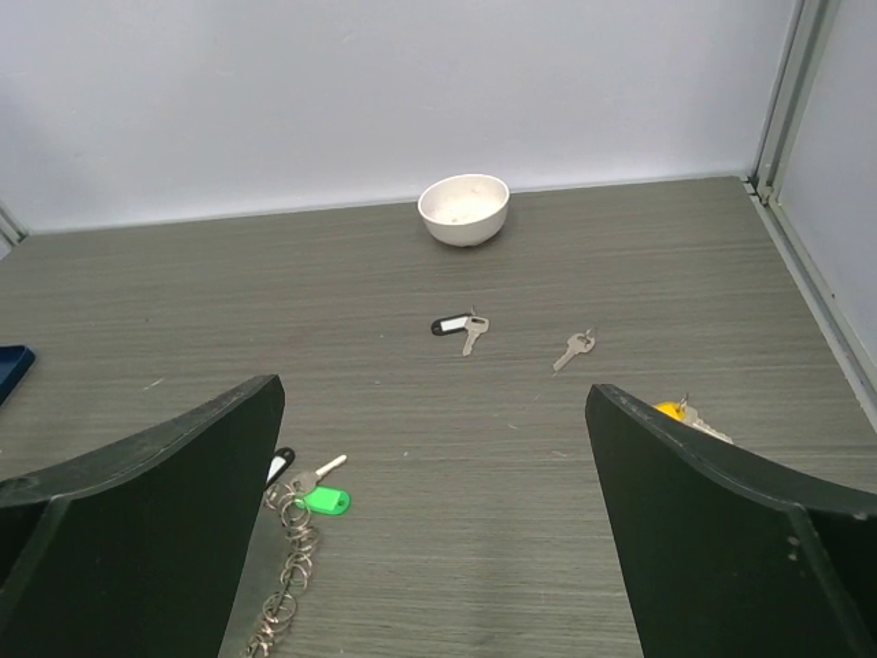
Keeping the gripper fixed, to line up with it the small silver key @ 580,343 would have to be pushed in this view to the left.
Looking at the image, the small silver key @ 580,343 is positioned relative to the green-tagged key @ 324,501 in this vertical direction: up.
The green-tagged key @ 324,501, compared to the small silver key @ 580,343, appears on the left side in the image.
